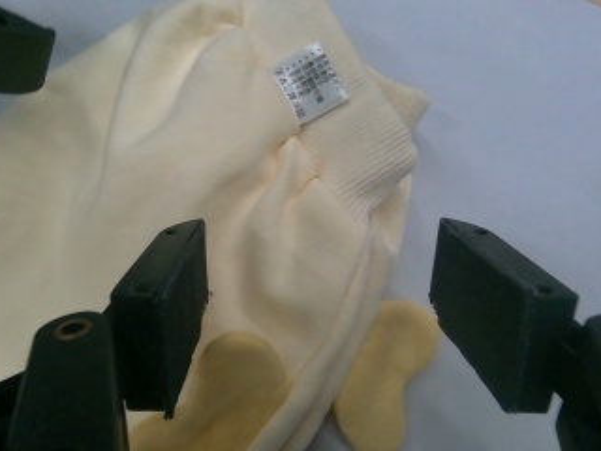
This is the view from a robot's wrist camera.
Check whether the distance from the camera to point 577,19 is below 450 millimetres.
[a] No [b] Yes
[b]
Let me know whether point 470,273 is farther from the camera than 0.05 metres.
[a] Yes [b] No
[a]
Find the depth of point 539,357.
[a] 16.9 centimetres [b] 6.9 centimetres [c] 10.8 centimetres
[b]
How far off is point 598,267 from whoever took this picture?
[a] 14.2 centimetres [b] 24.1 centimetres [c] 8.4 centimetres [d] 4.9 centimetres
[a]
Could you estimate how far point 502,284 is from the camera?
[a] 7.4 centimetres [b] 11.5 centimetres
[a]
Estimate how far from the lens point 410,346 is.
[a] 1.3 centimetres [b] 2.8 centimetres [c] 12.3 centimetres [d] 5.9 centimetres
[c]
